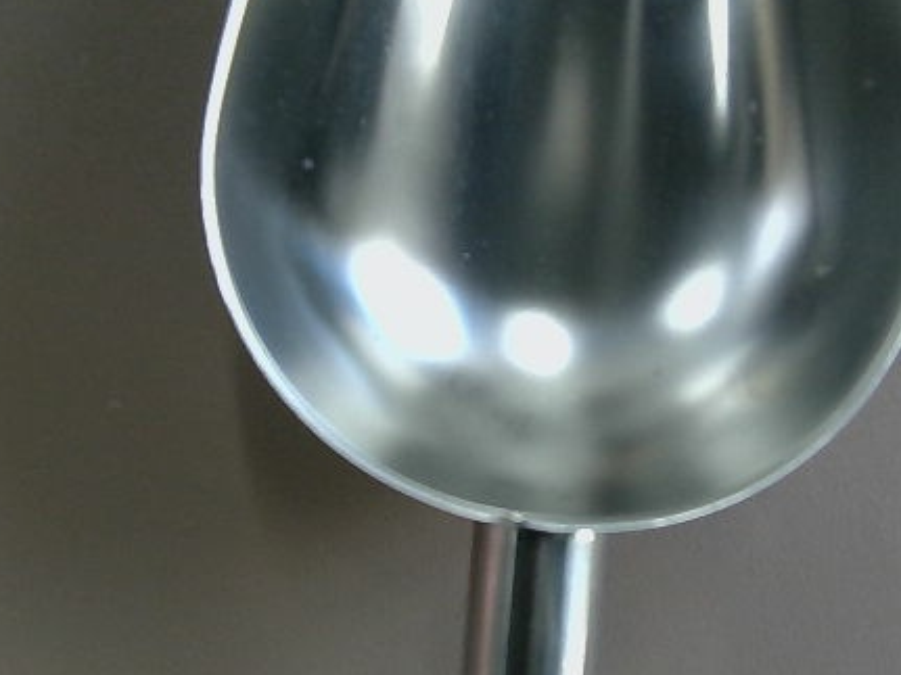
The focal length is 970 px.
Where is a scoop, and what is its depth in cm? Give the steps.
Location: (573, 187)
Edge pixels: (264, 374), (883, 374)
Size in the image = 883 - 264 = 619 px
True size ~ 7.9 cm
Distance = focal length * true size / size in the image = 970 * 7.9 / 619 = 12.4 cm
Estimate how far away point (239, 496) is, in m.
0.175
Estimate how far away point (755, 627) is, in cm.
17.9
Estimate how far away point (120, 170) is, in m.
0.168
